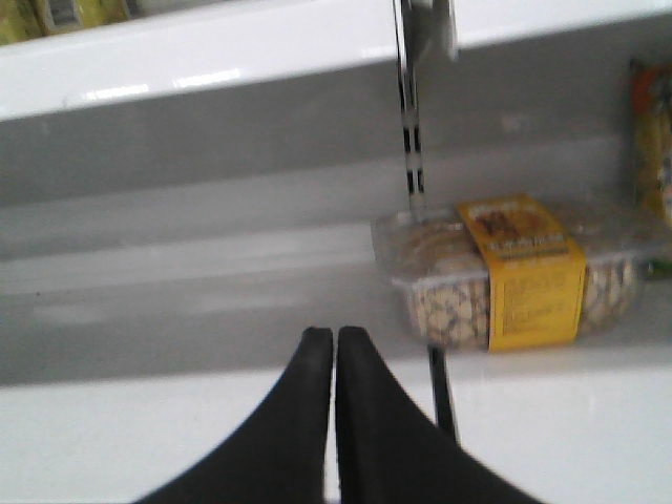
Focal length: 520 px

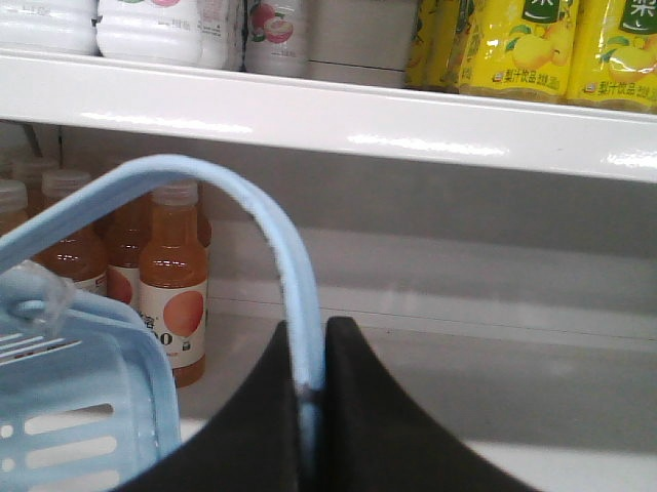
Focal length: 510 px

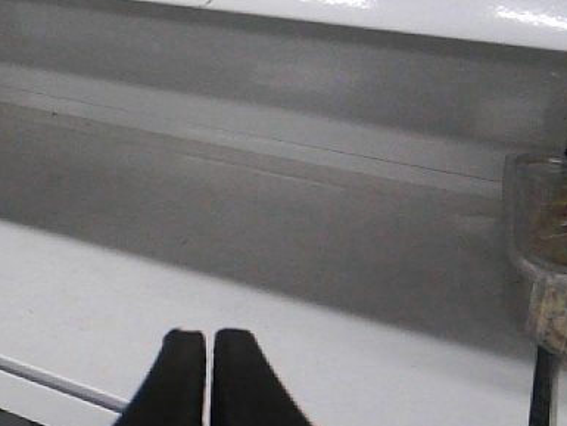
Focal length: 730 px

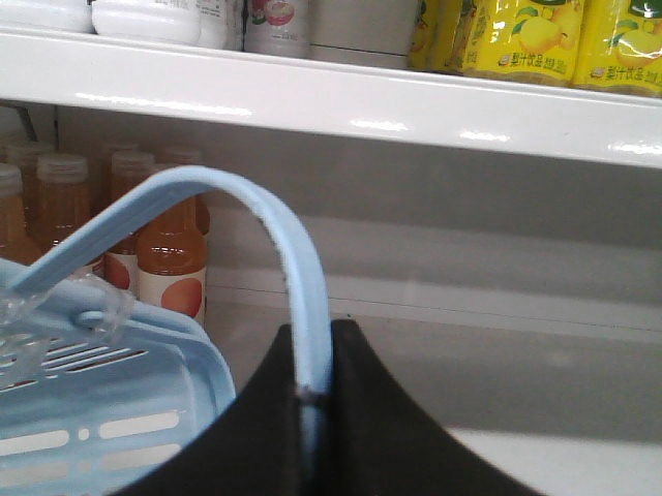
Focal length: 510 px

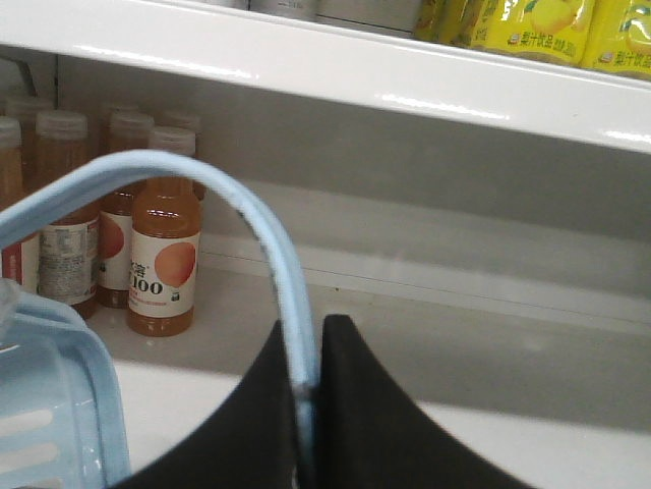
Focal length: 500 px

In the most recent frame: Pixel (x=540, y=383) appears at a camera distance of 21.0 inches.
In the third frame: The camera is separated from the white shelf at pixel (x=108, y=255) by 23.3 inches.
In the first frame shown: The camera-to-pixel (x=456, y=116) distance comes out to 22.5 inches.
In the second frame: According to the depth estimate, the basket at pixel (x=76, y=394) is 8.8 inches from the camera.
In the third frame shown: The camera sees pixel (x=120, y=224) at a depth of 24.9 inches.
